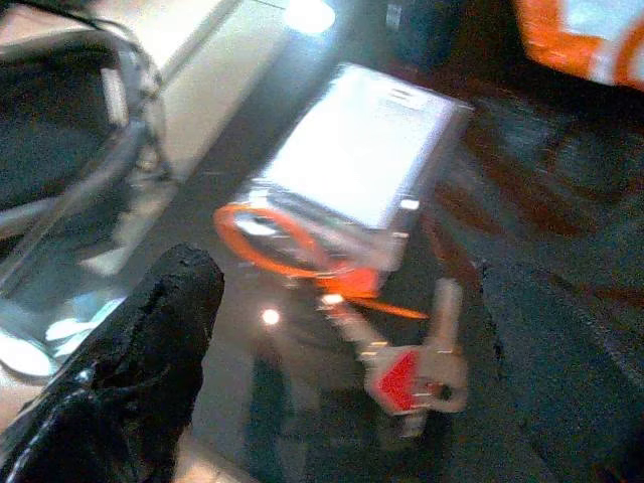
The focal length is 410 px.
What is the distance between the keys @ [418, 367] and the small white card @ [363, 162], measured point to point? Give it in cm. 8.4 cm
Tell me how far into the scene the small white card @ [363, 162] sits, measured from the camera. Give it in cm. 17.2 cm
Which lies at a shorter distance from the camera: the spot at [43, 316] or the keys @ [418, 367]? The keys @ [418, 367]
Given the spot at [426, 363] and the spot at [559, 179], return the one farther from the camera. The spot at [559, 179]
